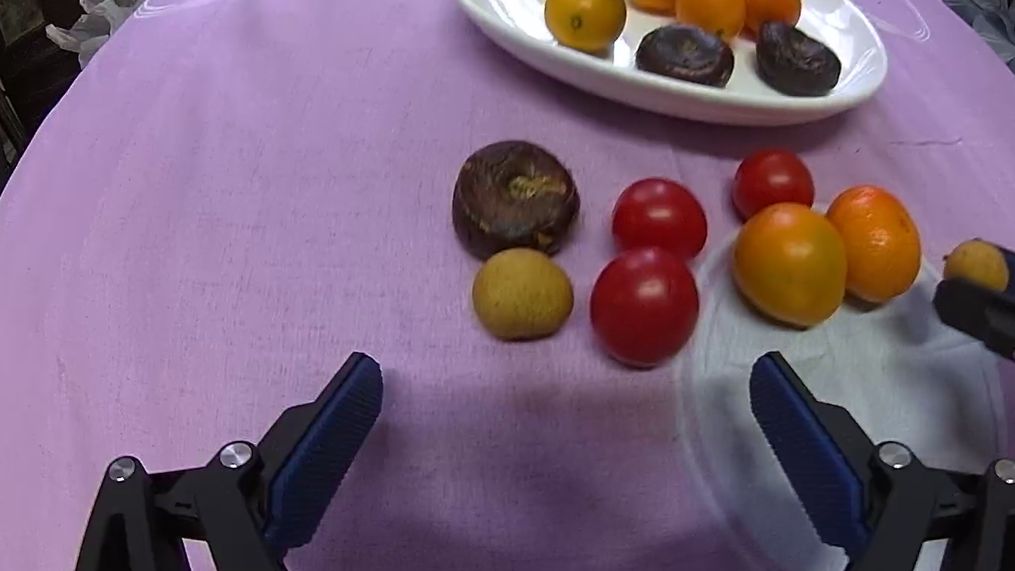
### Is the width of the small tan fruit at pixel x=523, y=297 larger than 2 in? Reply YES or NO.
NO

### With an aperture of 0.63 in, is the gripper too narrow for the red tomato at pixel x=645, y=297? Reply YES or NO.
YES

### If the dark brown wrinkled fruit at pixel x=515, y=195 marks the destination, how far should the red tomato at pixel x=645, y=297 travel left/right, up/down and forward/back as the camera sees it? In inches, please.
left 1.4 in, up 1.1 in, forward 1.1 in

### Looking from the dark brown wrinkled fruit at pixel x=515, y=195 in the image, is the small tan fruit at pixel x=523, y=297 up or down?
down

